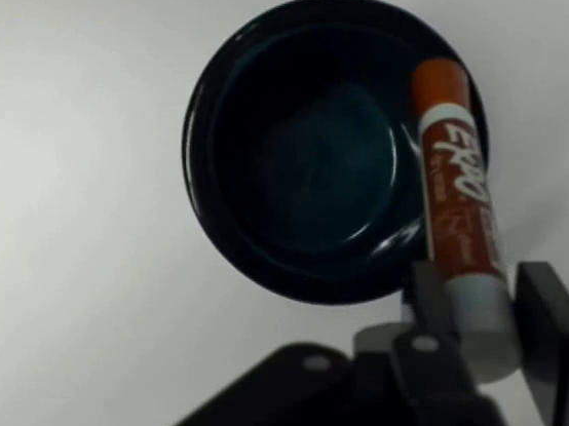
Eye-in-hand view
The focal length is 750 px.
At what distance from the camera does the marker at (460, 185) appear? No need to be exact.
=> Somewhere near 19 cm.
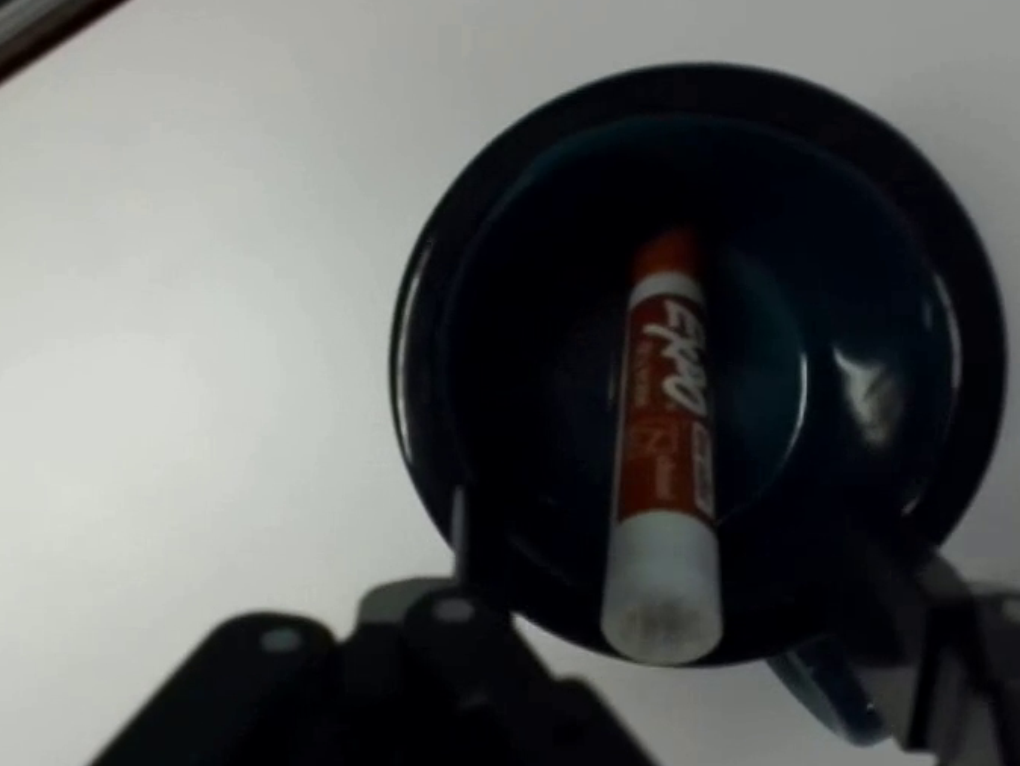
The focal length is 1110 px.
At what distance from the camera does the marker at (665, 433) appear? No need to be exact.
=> Somewhere near 19 cm.
